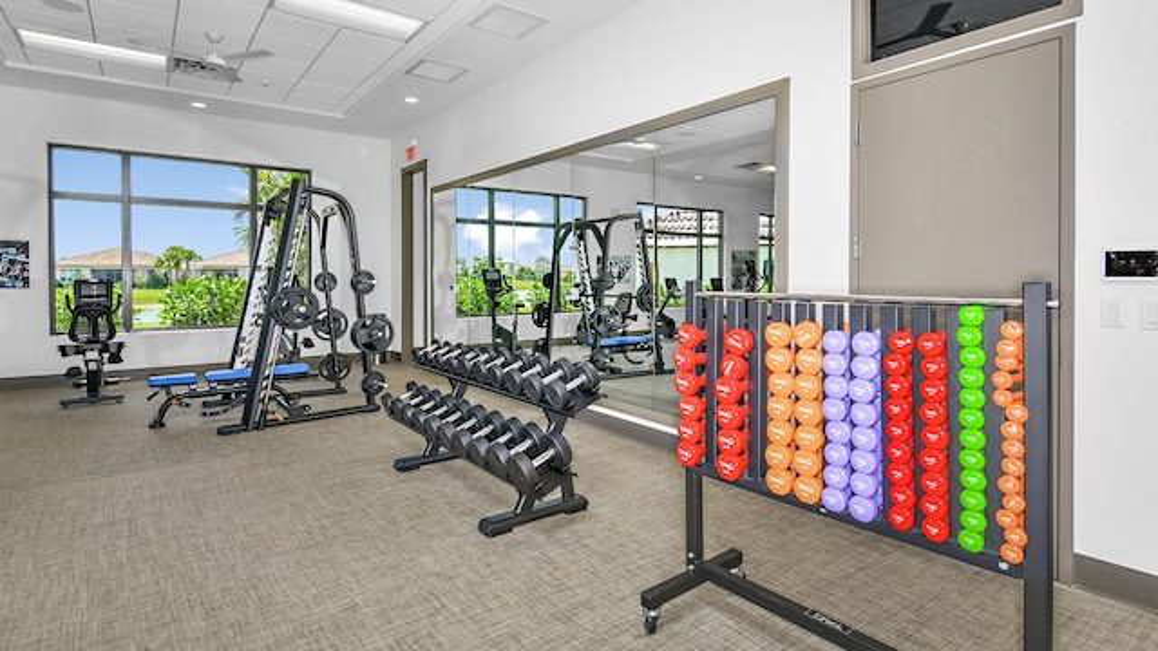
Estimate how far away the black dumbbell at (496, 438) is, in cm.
321.8
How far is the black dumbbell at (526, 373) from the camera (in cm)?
343.8
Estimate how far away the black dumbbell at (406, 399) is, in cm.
400.8
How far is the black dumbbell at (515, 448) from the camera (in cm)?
310.4
